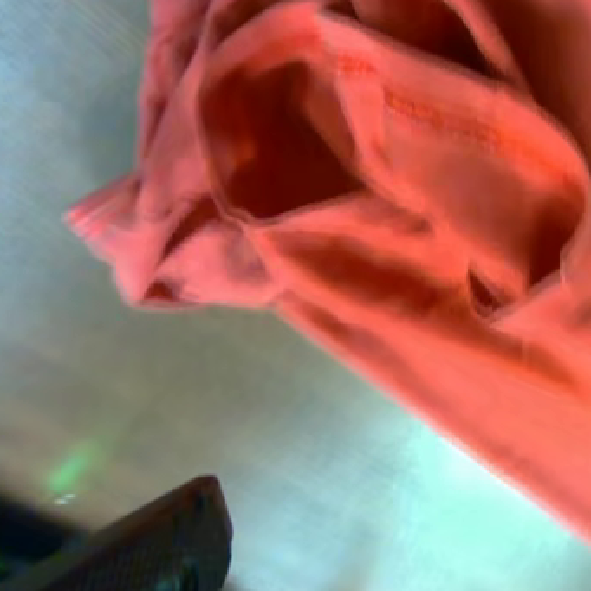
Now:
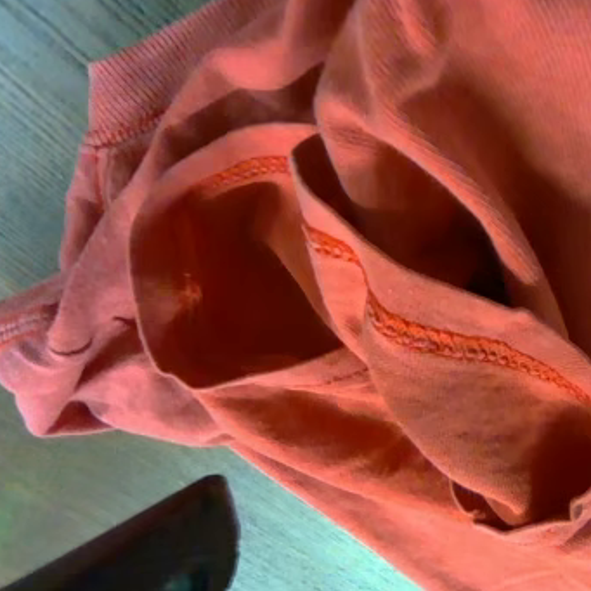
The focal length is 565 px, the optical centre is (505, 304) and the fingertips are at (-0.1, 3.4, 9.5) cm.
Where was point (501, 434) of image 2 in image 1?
[499, 213]
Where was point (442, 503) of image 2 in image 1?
[468, 339]
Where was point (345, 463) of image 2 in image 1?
[384, 302]
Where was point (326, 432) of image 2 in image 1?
[365, 276]
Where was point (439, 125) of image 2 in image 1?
out of view
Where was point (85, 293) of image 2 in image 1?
[163, 166]
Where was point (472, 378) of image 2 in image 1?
[470, 159]
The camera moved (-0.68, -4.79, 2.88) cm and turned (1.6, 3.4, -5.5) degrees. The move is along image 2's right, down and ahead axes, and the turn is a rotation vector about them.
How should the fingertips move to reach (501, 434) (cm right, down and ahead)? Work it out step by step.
In image 1: (499, 213)
Lens distortion: small
With the camera's turn undone = (499, 213) rotated by (-1.6, -3.4, 5.5) degrees = (474, 227)
Shift in y = 227 − 434 = -207 px
Pixels from centre = 227 − 304 = -77 px
Depth = (focal length × move down − pixels from centre × move ahead) ÷ shift = (565 × (-4.79) − (-77) × 2.88) ÷ (-207) = (-2706.35 − (-221.76)) ÷ (-207) = -2484.59 ÷ (-207) = 12.0 cm
Right of the camera = (x − centre x) × depth ÷ focal length = (501 − 505) × 12.0 ÷ 565 = -0.1 cm
Down from the camera = (y − centre y) × depth ÷ focal length = (434 − 304) × 12.0 ÷ 565 = 2.8 cm
From the fingertips = (right, down, depth) − fingertips = (-0.1, 2.8, 12.0) − (-0.1, 3.4, 9.5) = (0.0, -0.6, 2.5) cm
Between the fingers? no
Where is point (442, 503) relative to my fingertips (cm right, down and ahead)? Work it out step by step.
In image 1: (468, 339)
Lens distortion: small
With the camera's turn undone = (468, 339) rotated by (-1.6, -3.4, 5.5) degrees = (430, 350)
Shift in y = 350 − 503 = -153 px
Pixels from centre = 350 − 304 = 46 px
Depth = (focal length × move down − pixels from centre × move ahead) ÷ shift = (565 × (-4.79) − 46 × 2.88) ÷ (-153) = (-2706.35 − 132.48) ÷ (-153) = -2838.83 ÷ (-153) = 18.6 cm
Right of the camera = (x − centre x) × depth ÷ focal length = (442 − 505) × 18.6 ÷ 565 = -2.1 cm
Down from the camera = (y − centre y) × depth ÷ focal length = (503 − 304) × 18.6 ÷ 565 = 6.6 cm
From the fingertips = (right, down, depth) − fingertips = (-2.1, 6.6, 18.6) − (-0.1, 3.4, 9.5) = (-2.0, 3.2, 9.1) cm
Between the fingers? no
